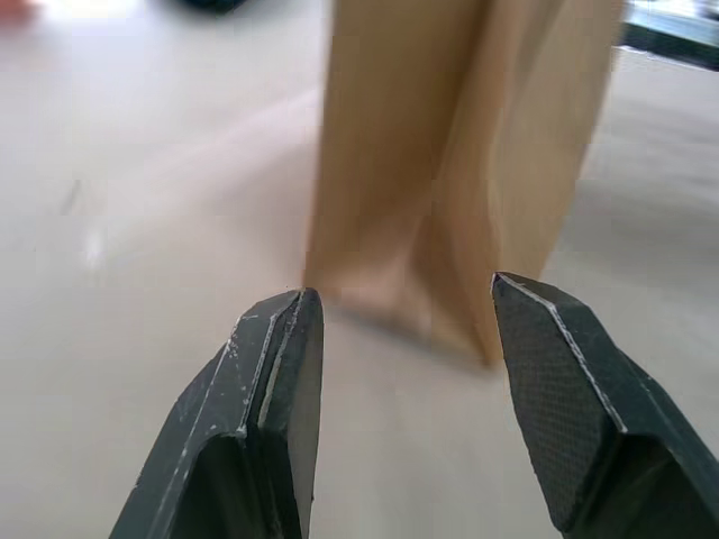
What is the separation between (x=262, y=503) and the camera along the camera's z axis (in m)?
0.062

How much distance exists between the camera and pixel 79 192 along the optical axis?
0.221 meters

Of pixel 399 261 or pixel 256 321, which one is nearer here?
pixel 256 321

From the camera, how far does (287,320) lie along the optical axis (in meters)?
0.074

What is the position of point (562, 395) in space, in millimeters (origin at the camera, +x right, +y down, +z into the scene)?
(32, 19, 68)

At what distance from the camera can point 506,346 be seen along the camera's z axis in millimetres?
94

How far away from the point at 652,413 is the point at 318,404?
0.052 m

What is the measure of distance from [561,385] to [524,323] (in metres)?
0.016

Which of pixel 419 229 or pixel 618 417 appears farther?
pixel 419 229

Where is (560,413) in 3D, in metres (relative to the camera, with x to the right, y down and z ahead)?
(0.032, 0.022, 0.069)

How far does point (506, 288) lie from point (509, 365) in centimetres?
1.7

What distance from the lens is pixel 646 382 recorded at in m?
0.062

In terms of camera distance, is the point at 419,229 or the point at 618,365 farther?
the point at 419,229

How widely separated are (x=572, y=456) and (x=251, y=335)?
5.2cm

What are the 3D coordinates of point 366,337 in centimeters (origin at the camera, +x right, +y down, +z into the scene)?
(0.3, 2.4, 16.6)

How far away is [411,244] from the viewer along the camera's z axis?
19.4cm

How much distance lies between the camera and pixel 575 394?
0.064 meters

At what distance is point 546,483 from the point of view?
7.4cm

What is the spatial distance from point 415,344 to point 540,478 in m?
0.090

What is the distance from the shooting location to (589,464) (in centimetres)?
6.1
